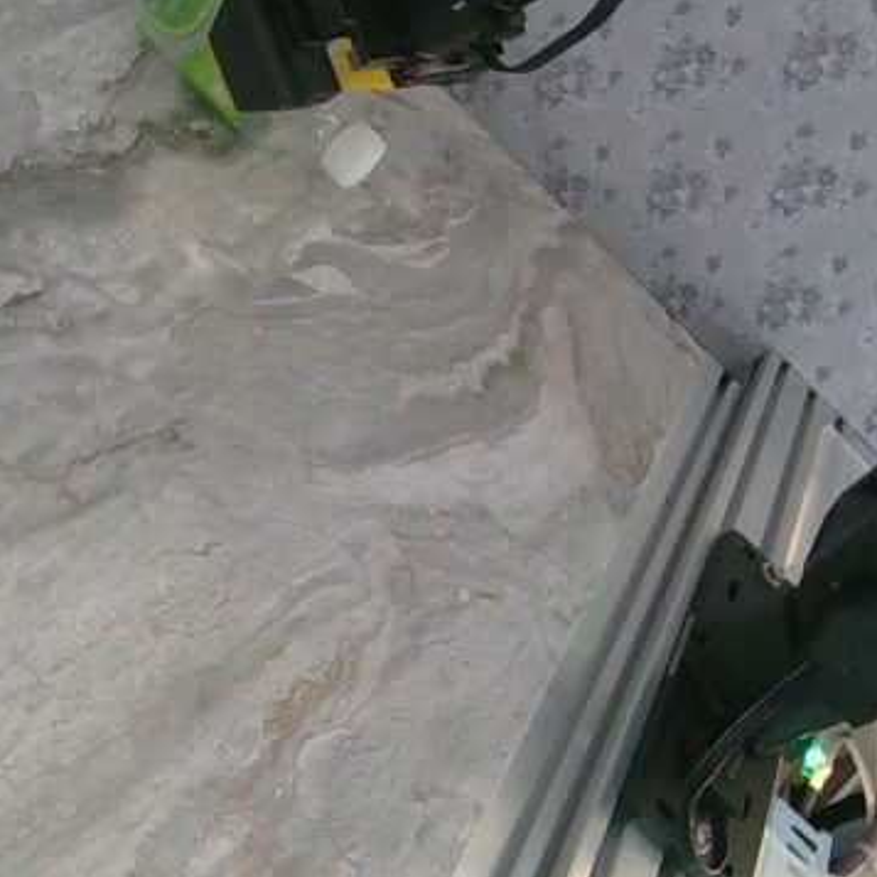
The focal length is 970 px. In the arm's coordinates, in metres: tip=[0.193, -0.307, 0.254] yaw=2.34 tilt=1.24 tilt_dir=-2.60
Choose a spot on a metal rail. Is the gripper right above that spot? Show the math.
Metal rail: pixel (610, 657)
Where the gripper would land: below the picture
Error right in the picture ≈ 0.248 m
Error up in the picture ≈ 0.171 m
Picture right, in the arm's axes = (cos(yaw), sin(yaw)) = (cos(2.34), sin(2.34)) = (-0.696, 0.718)
Picture up, in the arm's axes = (-sin(yaw), cos(yaw)) = (-0.718, -0.696)
Move = error right × picture right + error up × picture up = 0.248 × (-0.696, 0.718) + 0.171 × (-0.718, -0.696) = (-0.295, 0.059) m
New position = tip + move = (0.193, -0.307) + (-0.295, 0.059) = (-0.102, -0.248) m
Length of the move = √((-0.295)² + 0.059²) = 0.301 m
Lined up (within 0.02 m)? 0.301 ≥ 0.02, so no
